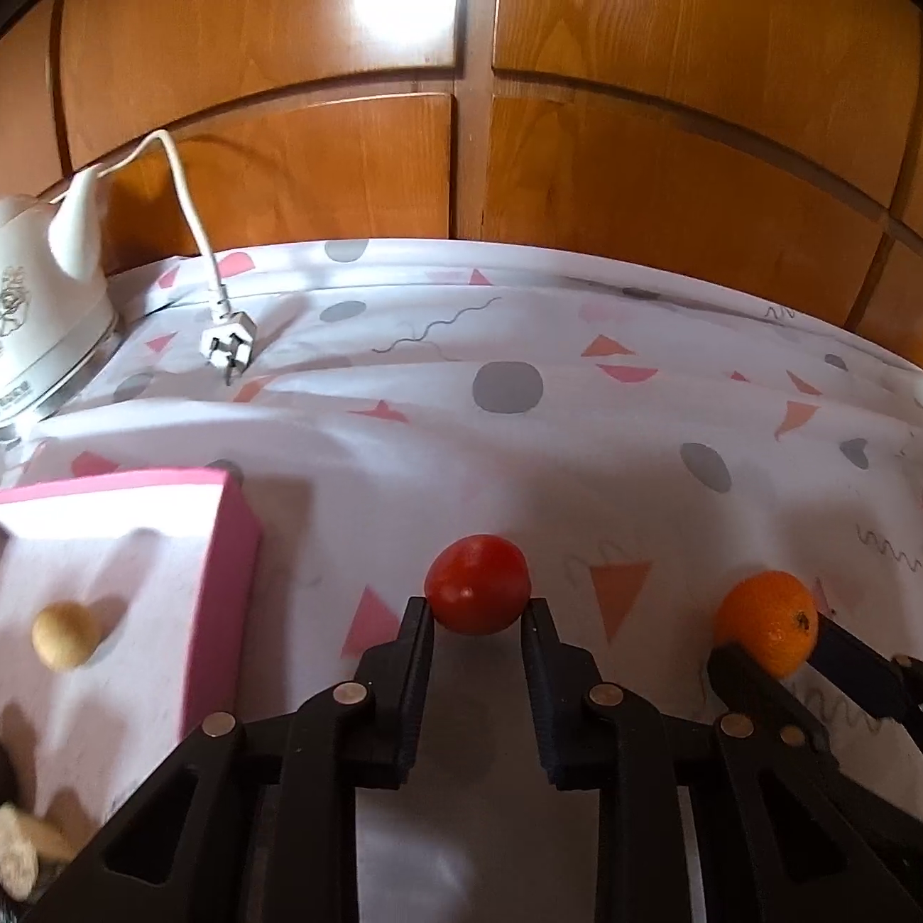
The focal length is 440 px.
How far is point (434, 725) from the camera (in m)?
0.114
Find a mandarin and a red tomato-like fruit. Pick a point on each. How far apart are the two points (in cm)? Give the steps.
Mandarin: pixel (768, 623), depth ≈ 11.2 cm
Red tomato-like fruit: pixel (478, 585), depth ≈ 11.3 cm
Gap in the image plane ≈ 9.4 cm
Depth gap = 11.3 − 11.2 = 0.1 cm
Straight-line distance = √(gap in the image plane² + depth gap²) = √(9.4² + 0.1²) = 9.4 cm
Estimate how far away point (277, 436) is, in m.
0.172
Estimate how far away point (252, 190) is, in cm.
24.6
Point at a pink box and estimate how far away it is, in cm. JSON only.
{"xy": [233, 540], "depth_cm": 12.2}
